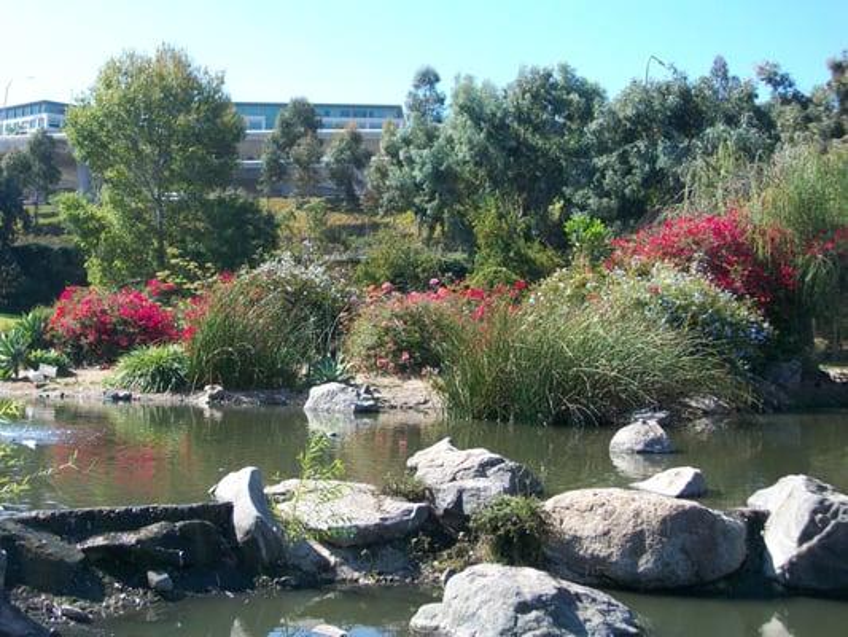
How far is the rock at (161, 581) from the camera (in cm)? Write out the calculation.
Edges: (147, 582), (173, 582)
Physical size ≈ 15.0 cm
Size in pixels = 173 - 147 = 26 px
Focal length ≈ 1140 px
Distance from the camera = focal length * physical size / size in pixels = 1140 * 15.0 / 26 = 657.7 cm
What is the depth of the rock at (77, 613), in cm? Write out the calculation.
Edges: (57, 608), (92, 620)
Physical size ≈ 20.0 cm
Size in pixels = sqrt((92 - 57)^2 + (620 - 608)^2) = 37 px
Distance from the camera = focal length * physical size / size in pixels = 1140 * 20.0 / 37 = 616.2 cm
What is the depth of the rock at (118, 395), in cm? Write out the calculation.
Edges: (104, 396), (133, 395)
Physical size ≈ 39.5 cm
Size in pixels = sqrt((133 - 104)^2 + (396 - 395)^2) = 29 px
Distance from the camera = focal length * physical size / size in pixels = 1140 * 39.5 / 29 = 1552.8 cm
